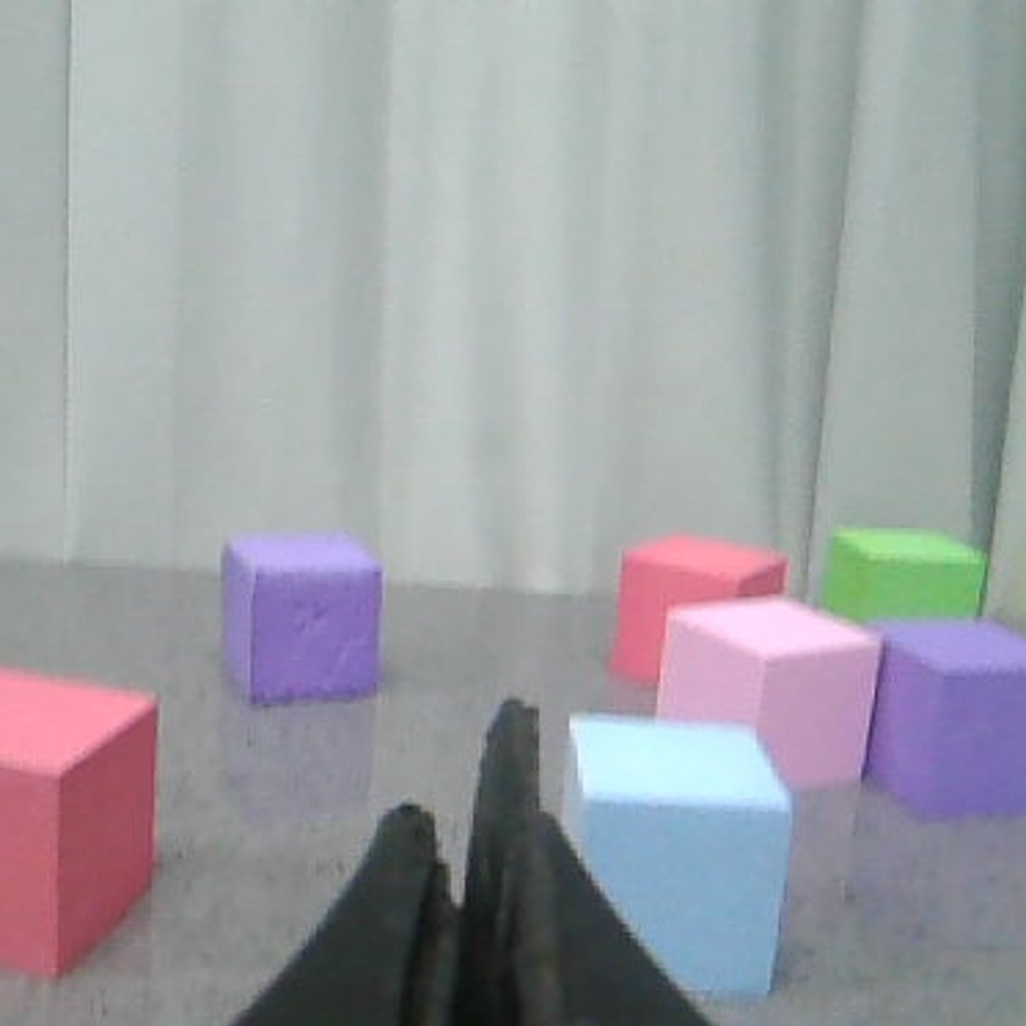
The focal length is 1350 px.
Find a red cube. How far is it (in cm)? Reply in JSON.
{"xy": [15, 782], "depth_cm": 36.2}
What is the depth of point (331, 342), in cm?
77.5
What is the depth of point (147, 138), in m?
0.744
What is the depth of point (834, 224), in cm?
76.7
